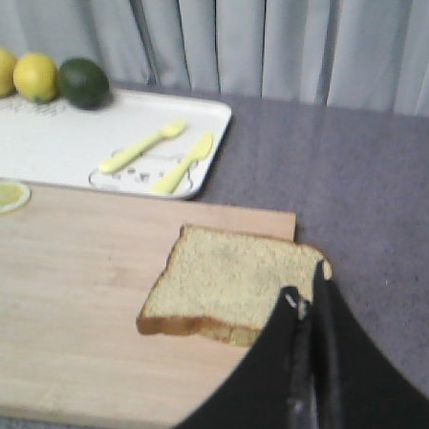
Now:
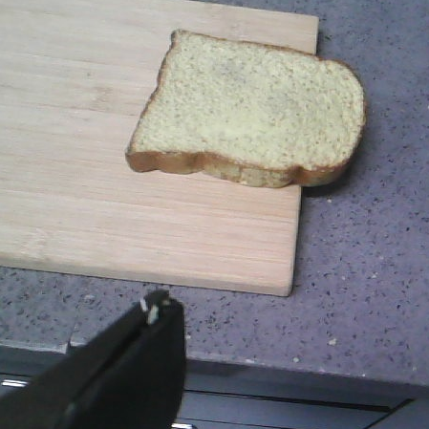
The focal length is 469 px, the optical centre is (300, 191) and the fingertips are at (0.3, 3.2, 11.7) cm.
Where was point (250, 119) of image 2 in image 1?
[240, 290]
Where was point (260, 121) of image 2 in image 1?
[248, 291]
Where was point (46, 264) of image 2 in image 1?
[57, 415]
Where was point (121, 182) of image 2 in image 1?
[130, 343]
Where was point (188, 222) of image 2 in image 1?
[184, 376]
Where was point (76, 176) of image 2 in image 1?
[92, 338]
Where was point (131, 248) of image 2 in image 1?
[133, 400]
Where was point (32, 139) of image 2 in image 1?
[58, 308]
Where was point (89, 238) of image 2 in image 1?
[97, 391]
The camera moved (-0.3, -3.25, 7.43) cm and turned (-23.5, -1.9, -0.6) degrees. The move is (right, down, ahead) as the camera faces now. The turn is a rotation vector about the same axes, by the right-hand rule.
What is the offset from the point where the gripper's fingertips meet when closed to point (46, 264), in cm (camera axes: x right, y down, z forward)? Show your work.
Same point in image 1: (57, 415)
Lens distortion: small
Corrected for the turn = (57, 415) rotated by (23.5, 1.9, 0.6) degrees = (97, 204)
Shift in y = 204 - 264 = -60 px
Pixels from centre = 204 - 191 = 13 px
Depth = (focal length × move down - pixels from centre × move ahead) / shift = (469 × (-3.25) - 13 × 7.43) / (-60) = (-1524.25 - 96.59) / (-60) = -1620.84 / (-60) = 27.0 cm
Right of the camera ≈ -14.5 cm
Down from the camera ≈ 4.1 cm
Offset = (right, down, depth) - fingertips = (-14.5, 4.1, 27.0) - (0.3, 3.2, 11.7) = (-14.8, 0.9, 15.3) cm
Between the fingers? no
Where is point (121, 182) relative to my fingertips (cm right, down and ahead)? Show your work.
Same point in image 1: (130, 343)
Lens distortion: small
Corrected for the turn = (130, 343) rotated by (23.5, 1.9, 0.6) degrees = (154, 143)
Shift in y = 143 - 182 = -39 px
Pixels from centre = 143 - 191 = -48 px
Depth = (focal length × move down - pixels from centre × move ahead) / shift = (469 × (-3.25) - (-48) × 7.43) / (-39) = (-1524.25 - (-356.64)) / (-39) = -1167.61 / (-39) = 29.9 cm
Right of the camera = (x - centre x) × depth / focal length = (121 - 300) × 29.9 / 469 = -11.4 cm
Down from the camera = (y - centre y) × depth / focal length = (182 - 191) × 29.9 / 469 = -0.6 cm
Offset = (right, down, depth) - fingertips = (-11.4, -0.6, 29.9) - (0.3, 3.2, 11.7) = (-11.7, -3.8, 18.2) cm
Between the fingers? no
